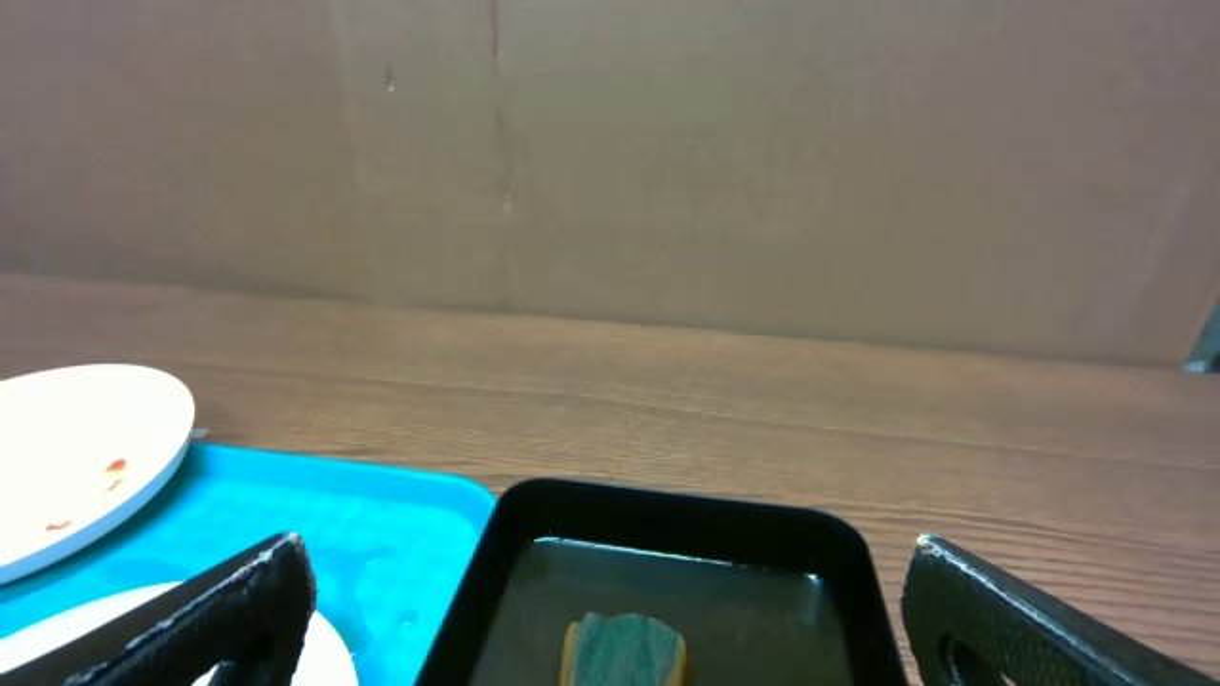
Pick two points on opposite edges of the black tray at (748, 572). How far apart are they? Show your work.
Real size ≈ 18.9 cm
Opposite edges: (462, 583), (877, 583)
Apparent size = 877 - 462 = 415 px
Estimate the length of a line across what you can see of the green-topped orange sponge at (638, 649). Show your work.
Real size ≈ 5.1 cm
Opposite edges: (565, 649), (685, 649)
Apparent size = 685 - 565 = 120 px
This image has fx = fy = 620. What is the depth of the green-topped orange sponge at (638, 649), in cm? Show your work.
Depth = focal length × real size / apparent size = 620 × 5.1 / 120 = 26.4 cm
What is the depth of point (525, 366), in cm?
55.1
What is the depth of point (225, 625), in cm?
7.5
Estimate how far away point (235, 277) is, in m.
0.688
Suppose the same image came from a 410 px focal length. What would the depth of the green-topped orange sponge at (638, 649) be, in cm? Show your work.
Depth = focal length × real size / apparent size = 410 × 5.1 / 120 = 17.4 cm
